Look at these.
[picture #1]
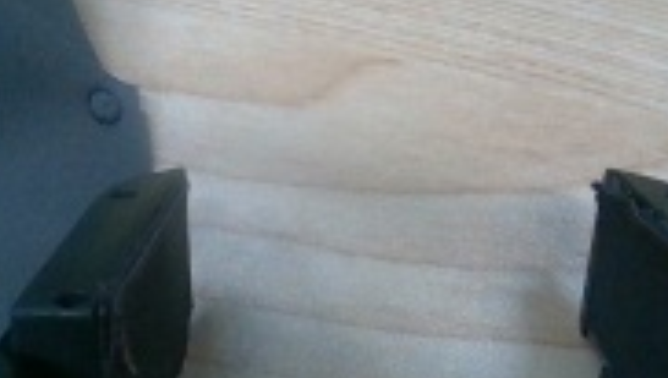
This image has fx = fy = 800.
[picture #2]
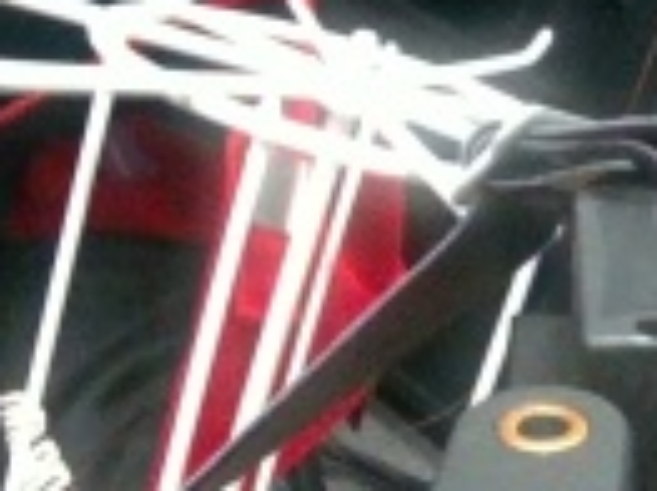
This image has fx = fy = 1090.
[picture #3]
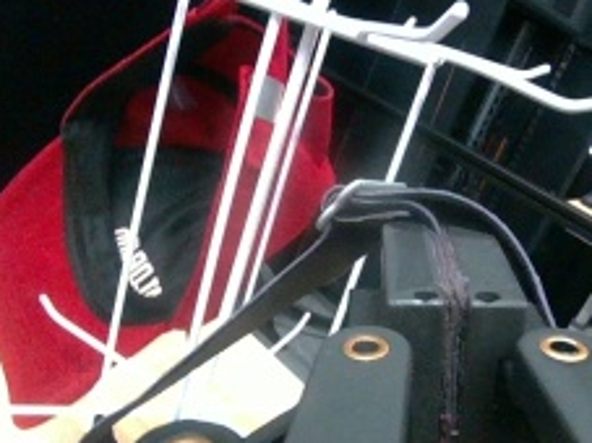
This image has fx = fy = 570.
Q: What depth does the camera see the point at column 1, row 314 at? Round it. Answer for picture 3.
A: 40 centimetres.
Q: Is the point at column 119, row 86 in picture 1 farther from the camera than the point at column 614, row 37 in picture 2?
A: No.
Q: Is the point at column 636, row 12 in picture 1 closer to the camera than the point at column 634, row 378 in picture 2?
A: No.
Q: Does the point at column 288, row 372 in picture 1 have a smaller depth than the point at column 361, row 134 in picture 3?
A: Yes.
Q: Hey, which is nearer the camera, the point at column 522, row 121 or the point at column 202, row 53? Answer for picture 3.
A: The point at column 202, row 53.
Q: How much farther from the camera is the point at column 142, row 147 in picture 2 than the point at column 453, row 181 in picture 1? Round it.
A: 27 centimetres.
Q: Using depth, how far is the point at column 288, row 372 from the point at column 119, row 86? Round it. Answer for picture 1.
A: 5 centimetres.
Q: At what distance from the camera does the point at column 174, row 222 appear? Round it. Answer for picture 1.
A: 9 centimetres.
